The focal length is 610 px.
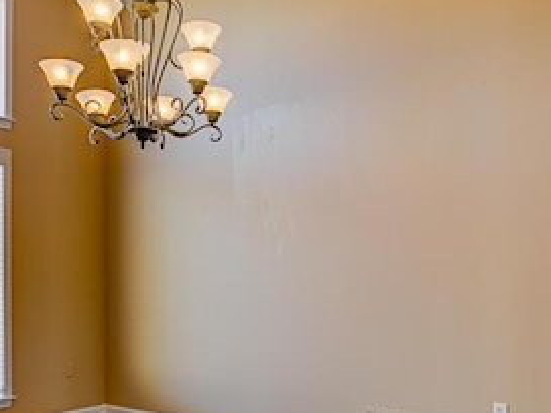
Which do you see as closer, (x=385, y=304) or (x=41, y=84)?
(x=385, y=304)

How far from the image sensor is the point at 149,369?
4.91 meters

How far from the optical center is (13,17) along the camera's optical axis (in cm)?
481

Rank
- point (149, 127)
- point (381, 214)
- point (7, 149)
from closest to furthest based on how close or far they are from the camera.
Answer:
point (149, 127)
point (381, 214)
point (7, 149)

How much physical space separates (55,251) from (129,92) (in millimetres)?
2264

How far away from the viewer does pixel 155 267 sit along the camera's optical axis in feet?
16.2

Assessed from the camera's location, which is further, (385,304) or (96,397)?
(96,397)

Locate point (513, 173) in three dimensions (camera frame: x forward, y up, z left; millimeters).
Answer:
(3375, 167, -1309)

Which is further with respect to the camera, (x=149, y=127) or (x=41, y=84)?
(x=41, y=84)

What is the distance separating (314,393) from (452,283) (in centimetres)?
122

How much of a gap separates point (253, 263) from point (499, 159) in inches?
71.8

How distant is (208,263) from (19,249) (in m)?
1.45

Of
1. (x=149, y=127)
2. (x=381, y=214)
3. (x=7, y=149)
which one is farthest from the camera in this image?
(x=7, y=149)

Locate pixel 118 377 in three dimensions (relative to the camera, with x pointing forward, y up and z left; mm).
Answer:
(5126, -1471, 1337)

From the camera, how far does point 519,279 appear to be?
3289 millimetres

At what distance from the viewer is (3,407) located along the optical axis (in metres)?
4.48

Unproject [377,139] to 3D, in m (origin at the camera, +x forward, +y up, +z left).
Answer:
(3.88, 0.40, -0.64)

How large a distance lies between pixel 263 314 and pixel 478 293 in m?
1.55

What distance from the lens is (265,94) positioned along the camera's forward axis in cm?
446

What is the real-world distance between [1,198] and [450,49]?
3307mm

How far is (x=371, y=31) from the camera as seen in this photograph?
4002 millimetres

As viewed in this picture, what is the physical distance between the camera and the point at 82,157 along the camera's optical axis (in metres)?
5.23

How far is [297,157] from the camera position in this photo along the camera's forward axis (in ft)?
13.9
